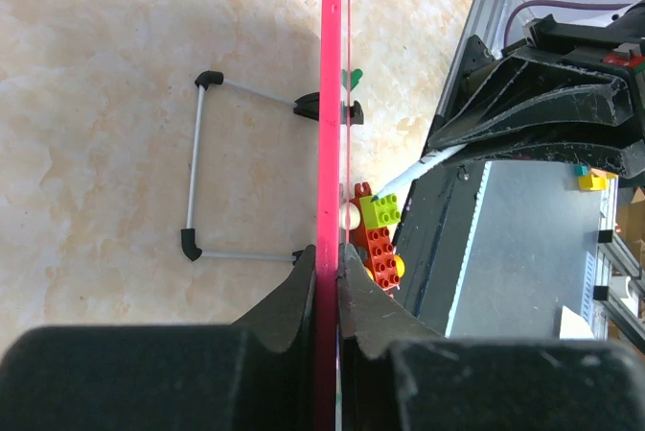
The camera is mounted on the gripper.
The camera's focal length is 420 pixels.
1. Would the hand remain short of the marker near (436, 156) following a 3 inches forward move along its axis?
yes
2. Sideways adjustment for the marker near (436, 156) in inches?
Best guess: 2.9 inches to the right.
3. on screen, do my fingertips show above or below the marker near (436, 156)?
In the 2D image, the fingertips are below the marker near (436, 156).
